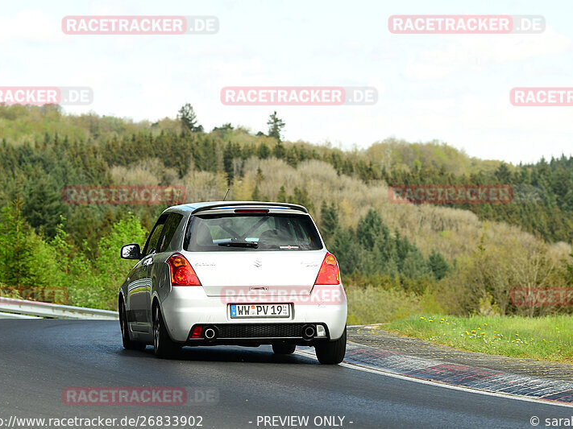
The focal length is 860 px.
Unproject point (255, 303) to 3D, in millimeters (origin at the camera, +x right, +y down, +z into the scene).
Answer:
(-345, 1008, 9694)

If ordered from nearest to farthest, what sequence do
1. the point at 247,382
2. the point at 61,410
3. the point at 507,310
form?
the point at 61,410 < the point at 247,382 < the point at 507,310

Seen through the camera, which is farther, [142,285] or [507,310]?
[507,310]

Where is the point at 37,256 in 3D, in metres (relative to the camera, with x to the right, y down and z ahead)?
(-21.64, 3.64, 75.12)

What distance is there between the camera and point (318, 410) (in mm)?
6958

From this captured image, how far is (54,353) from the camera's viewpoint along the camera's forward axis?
1089 centimetres

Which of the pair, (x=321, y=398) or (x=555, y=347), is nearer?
(x=321, y=398)

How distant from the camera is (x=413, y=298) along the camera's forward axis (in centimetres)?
7876

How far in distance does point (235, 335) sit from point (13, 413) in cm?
342

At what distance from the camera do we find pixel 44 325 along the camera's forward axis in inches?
695

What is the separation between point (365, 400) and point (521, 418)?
1.40m

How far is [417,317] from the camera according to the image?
1565cm

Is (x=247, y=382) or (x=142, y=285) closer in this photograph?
(x=247, y=382)

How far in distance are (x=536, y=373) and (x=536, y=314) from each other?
52.4m

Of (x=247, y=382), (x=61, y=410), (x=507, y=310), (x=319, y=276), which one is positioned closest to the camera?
(x=61, y=410)

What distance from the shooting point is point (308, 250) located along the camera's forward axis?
32.9ft

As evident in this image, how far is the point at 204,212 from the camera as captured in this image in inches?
402

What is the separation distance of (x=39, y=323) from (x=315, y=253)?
10203mm

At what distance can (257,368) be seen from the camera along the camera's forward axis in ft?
31.4

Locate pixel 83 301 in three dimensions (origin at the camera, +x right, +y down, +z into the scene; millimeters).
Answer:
(-14739, 6319, 62688)

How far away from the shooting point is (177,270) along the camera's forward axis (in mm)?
9772

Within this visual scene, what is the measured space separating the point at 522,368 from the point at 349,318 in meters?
63.2

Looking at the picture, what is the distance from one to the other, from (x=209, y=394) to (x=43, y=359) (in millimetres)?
3395
